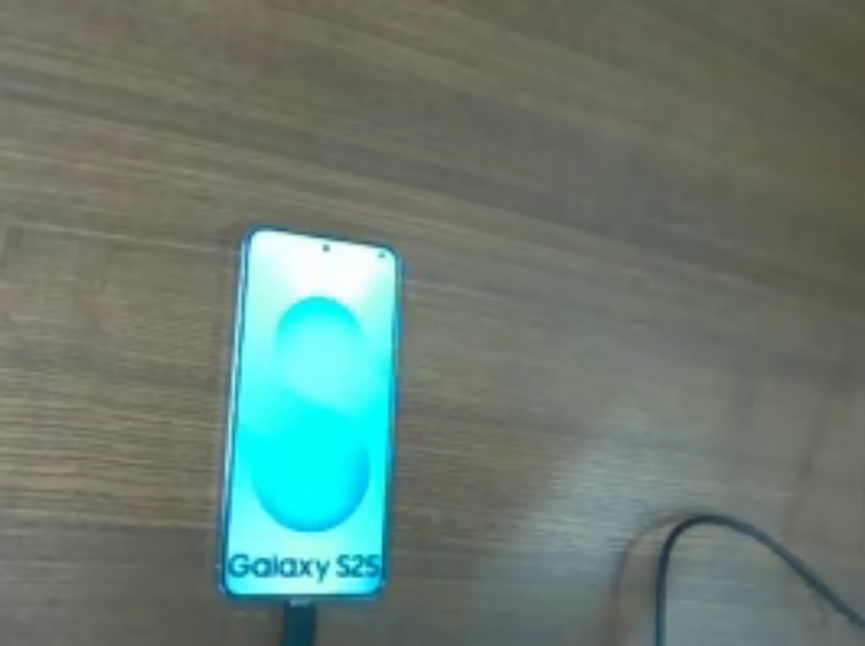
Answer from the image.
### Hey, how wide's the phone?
~6.9 centimetres

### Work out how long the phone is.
~14.6 centimetres

